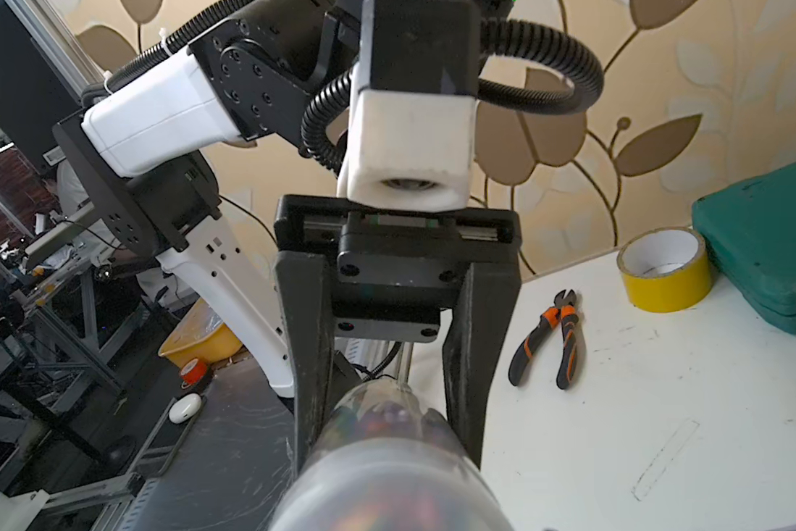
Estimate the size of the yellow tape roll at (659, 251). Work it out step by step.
True size ~ 9.9 cm
Opposite edges: (655, 229), (675, 311)
Size in pixels = sqrt((675 - 655)**2 + (311 - 229)**2) = 84 px
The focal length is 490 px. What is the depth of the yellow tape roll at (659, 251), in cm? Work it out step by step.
Depth = focal length * true size / size in pixels = 490 * 9.9 / 84 = 57.8 cm
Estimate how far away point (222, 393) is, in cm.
91.0
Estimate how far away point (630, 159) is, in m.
0.658
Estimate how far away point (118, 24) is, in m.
0.709
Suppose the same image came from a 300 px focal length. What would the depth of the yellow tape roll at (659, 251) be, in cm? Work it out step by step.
Depth = focal length * true size / size in pixels = 300 * 9.9 / 84 = 35.4 cm
